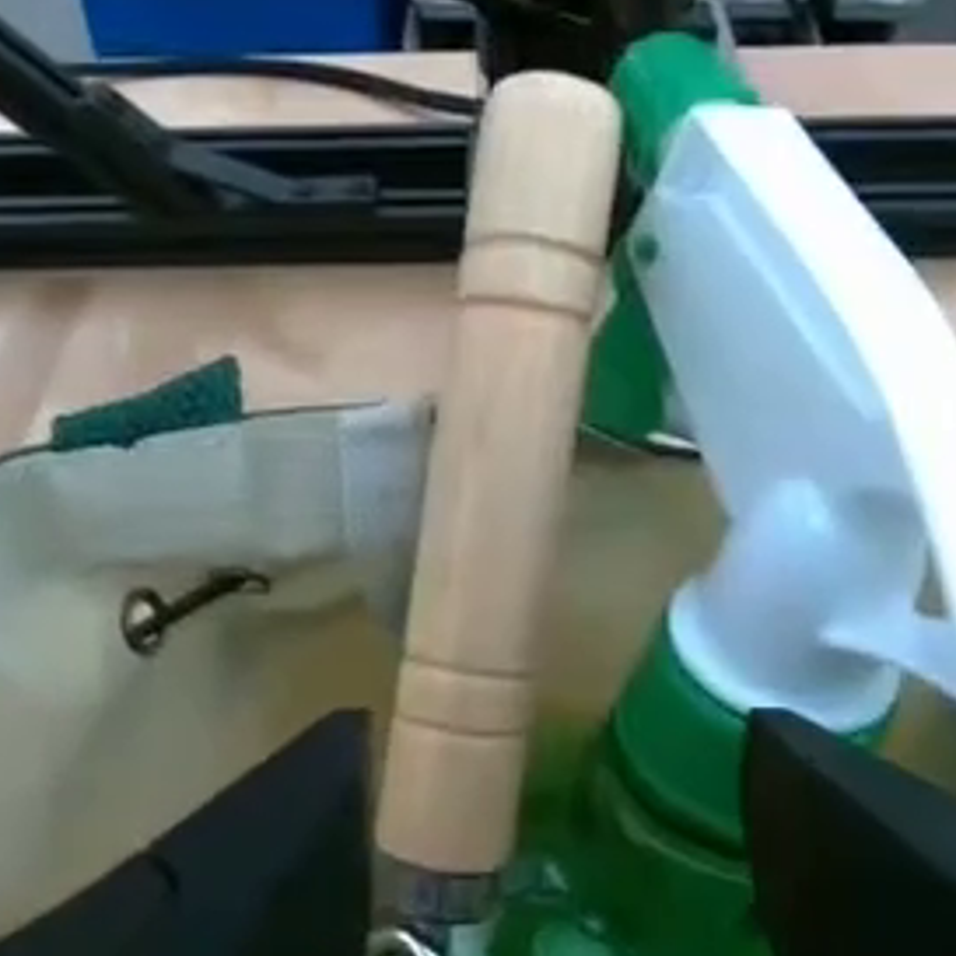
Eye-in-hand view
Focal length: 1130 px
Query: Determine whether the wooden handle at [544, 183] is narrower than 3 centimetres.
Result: yes
